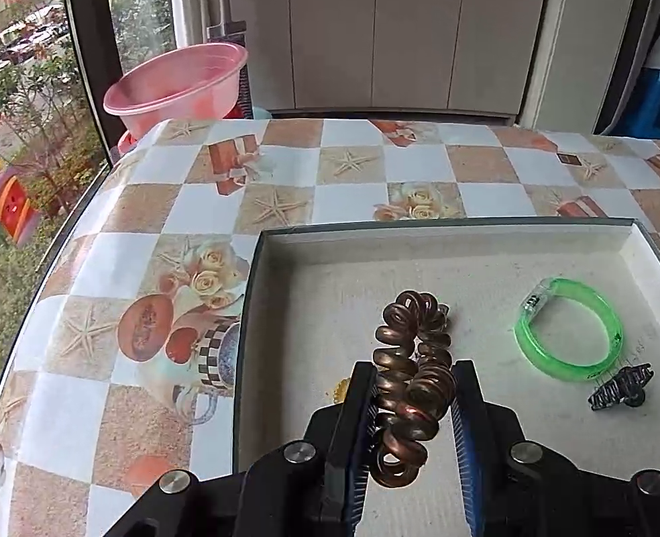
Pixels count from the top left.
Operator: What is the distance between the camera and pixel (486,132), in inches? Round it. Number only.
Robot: 17
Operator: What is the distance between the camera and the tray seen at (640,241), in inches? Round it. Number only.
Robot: 10
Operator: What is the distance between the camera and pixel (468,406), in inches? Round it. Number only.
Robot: 4
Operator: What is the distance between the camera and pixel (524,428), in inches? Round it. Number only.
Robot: 8
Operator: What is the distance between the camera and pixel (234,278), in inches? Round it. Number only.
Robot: 11
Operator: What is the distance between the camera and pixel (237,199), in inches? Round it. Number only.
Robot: 14
